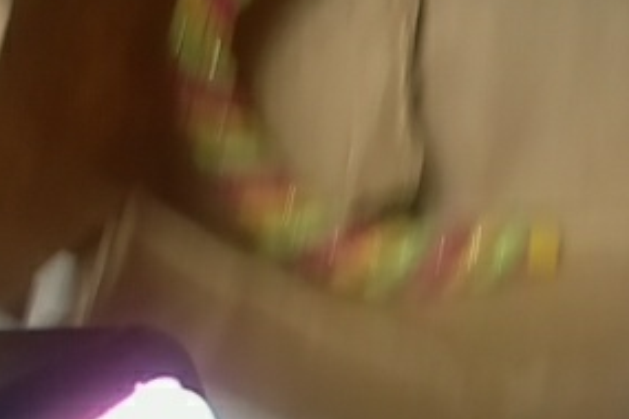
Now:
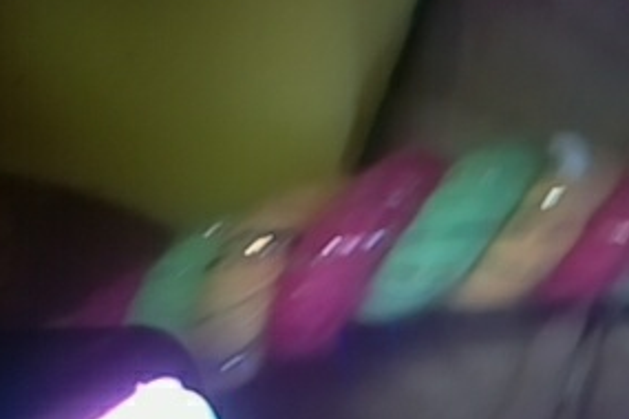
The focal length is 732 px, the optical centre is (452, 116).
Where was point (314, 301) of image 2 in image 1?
out of view
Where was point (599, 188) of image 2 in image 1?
out of view
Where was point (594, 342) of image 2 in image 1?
out of view
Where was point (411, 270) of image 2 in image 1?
out of view
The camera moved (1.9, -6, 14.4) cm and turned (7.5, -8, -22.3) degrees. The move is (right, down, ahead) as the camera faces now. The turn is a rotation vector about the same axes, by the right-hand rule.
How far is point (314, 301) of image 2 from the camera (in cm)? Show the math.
In image 1: out of view, so can't triangulate
Depth by eye ≈ 8.1 cm
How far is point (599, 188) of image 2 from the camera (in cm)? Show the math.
In image 1: out of view, so can't triangulate
Depth by eye ≈ 8.9 cm
